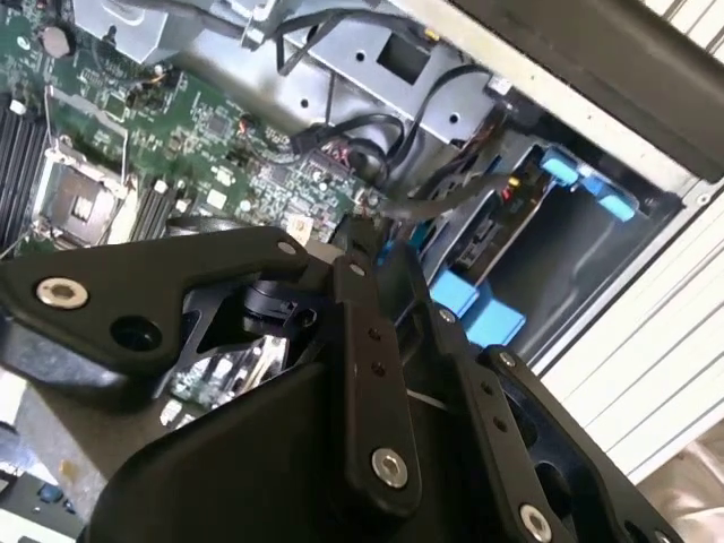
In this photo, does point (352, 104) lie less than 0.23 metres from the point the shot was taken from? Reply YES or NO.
NO
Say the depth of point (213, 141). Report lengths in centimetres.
34.1 centimetres
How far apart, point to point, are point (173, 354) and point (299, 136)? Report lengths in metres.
0.262 metres
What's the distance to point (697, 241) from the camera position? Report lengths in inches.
14.2 inches
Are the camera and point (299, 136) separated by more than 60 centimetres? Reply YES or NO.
NO
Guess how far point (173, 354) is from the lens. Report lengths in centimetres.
6.8 centimetres
